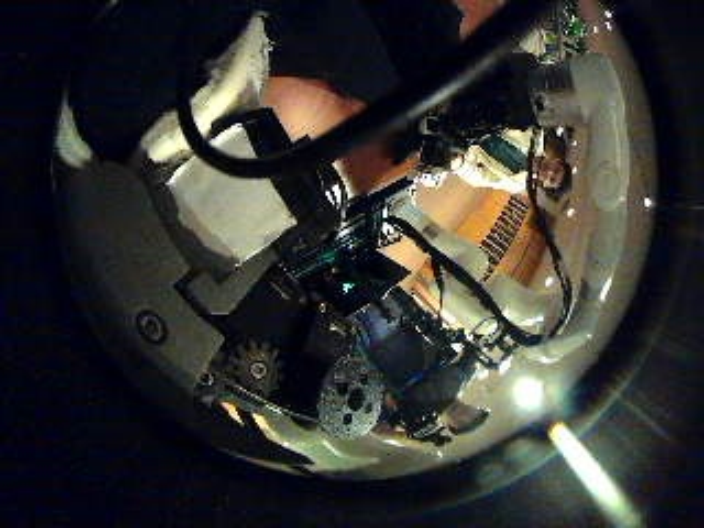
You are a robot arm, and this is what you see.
The depth at pixel 496,223 is 3.74 metres.
The depth at pixel 467,229 is 4.12 metres.
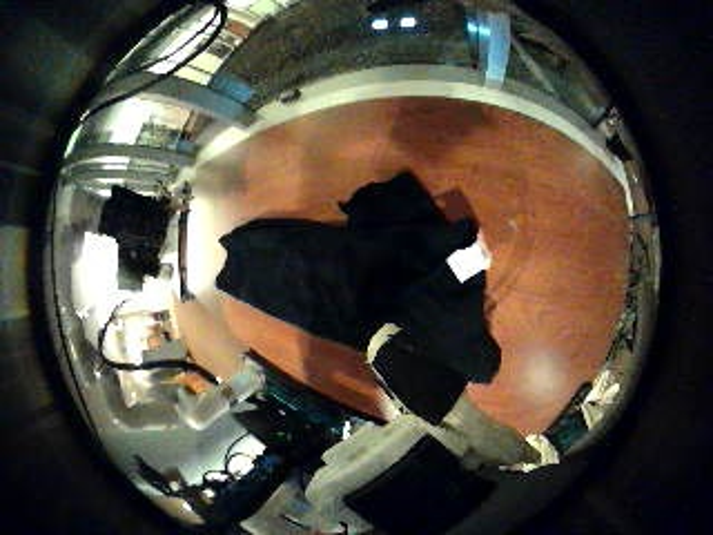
The depth at pixel 466,302 is 0.17 metres.
The depth at pixel 275,388 is 0.47 metres.
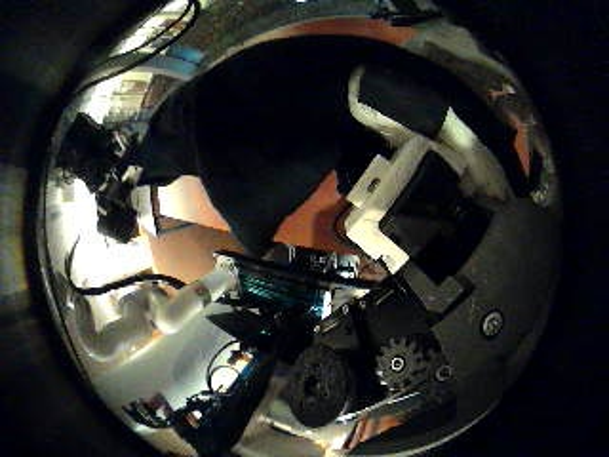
The depth at pixel 288,237 is 0.31 metres.
The depth at pixel 265,278 is 0.45 metres.
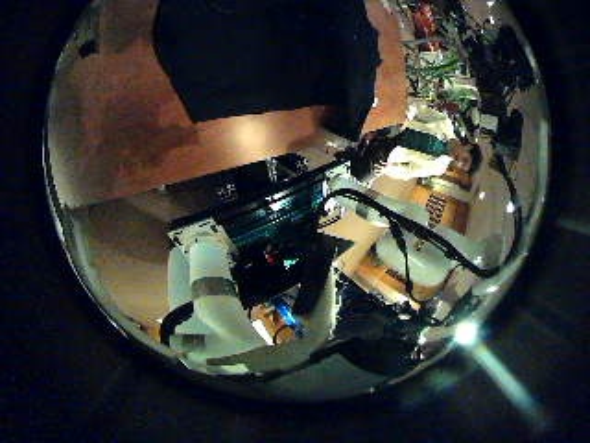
The depth at pixel 270,270 is 0.34 metres.
The depth at pixel 281,215 is 0.39 metres.
